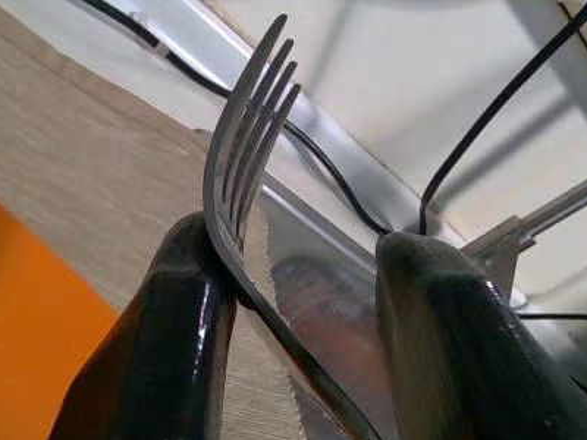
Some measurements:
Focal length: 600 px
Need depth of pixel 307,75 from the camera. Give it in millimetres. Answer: Pixel 307,75 sits about 419 millimetres away.
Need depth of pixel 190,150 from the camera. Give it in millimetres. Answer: Pixel 190,150 sits about 294 millimetres away.
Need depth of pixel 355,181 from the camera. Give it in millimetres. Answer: Pixel 355,181 sits about 470 millimetres away.
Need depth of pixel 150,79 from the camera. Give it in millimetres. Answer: Pixel 150,79 sits about 328 millimetres away.
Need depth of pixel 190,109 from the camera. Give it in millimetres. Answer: Pixel 190,109 sits about 346 millimetres away.
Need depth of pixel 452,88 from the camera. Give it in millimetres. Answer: Pixel 452,88 sits about 445 millimetres away.
